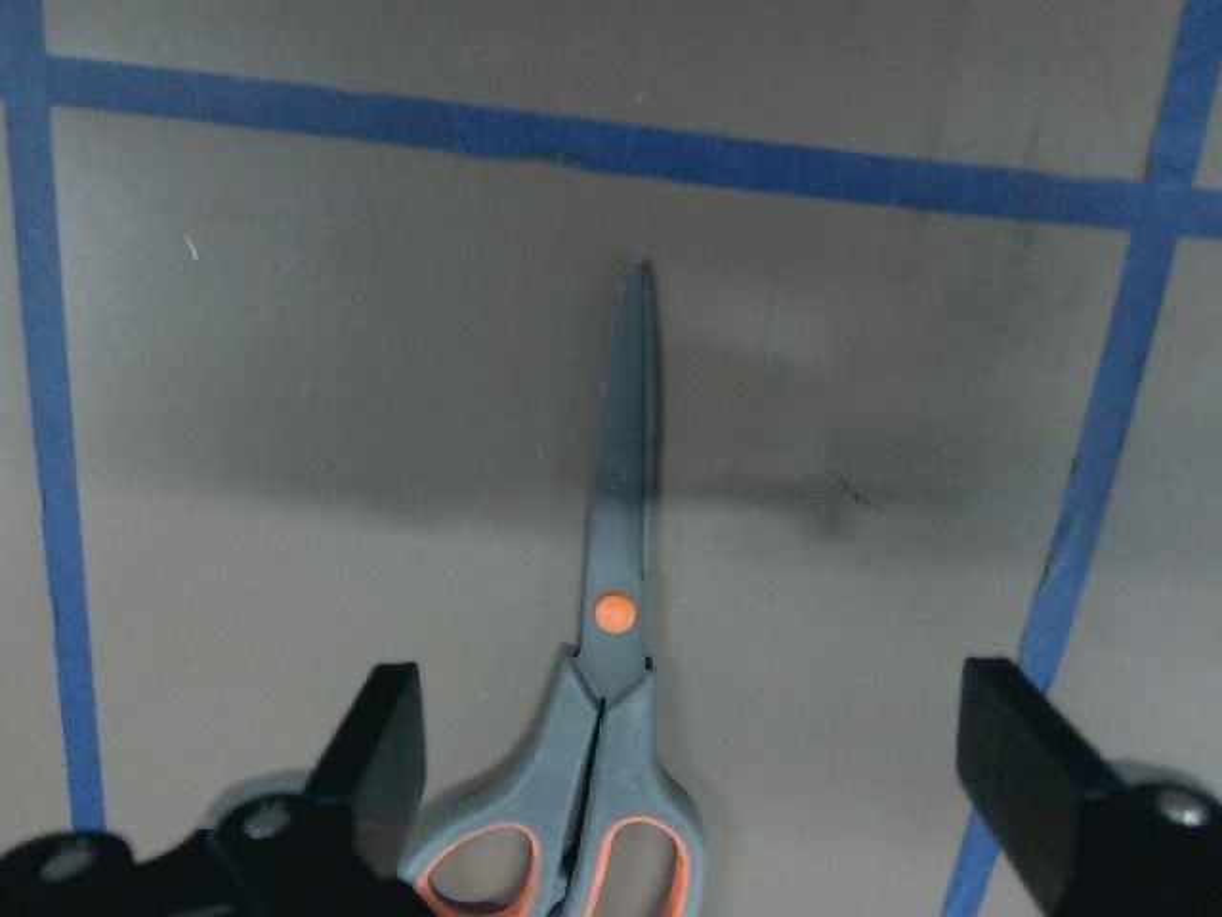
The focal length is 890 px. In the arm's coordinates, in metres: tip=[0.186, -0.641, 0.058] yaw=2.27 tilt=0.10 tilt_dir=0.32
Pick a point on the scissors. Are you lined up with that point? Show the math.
Scissors: pixel (587, 778)
Where the gripper would land: (689, 554)
Error right in the image ≈ -0.025 m
Error up in the image ≈ -0.058 m
Image right, in the arm's axes = (cos(yaw), sin(yaw)) = (cos(2.27), sin(2.27)) = (-0.644, 0.765)
Image up, in the arm's axes = (-sin(yaw), cos(yaw)) = (-0.765, -0.644)
Move = error right × image right + error up × image up = -0.025 × (-0.644, 0.765) + (-0.058) × (-0.765, -0.644) = (0.060, 0.018) m
Goal = tip + move = (0.186, -0.641) + (0.060, 0.018) = (0.246, -0.623) m
Length of the move = √(0.060² + 0.018²) = 0.063 m
Lined up (within 0.02 m)? 0.063 ≥ 0.02, so no
